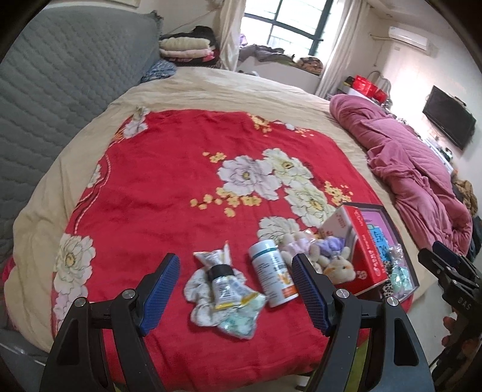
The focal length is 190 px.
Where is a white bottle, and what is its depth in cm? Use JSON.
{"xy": [272, 273], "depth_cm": 27.0}
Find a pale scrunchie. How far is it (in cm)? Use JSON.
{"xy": [210, 305], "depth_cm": 22.4}
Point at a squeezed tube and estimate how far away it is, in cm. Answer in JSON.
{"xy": [224, 278], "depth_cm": 23.9}
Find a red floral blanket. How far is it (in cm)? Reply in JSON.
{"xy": [157, 193], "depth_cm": 35.9}
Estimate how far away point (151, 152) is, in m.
0.439
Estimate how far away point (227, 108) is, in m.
0.736
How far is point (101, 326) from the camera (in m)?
0.058
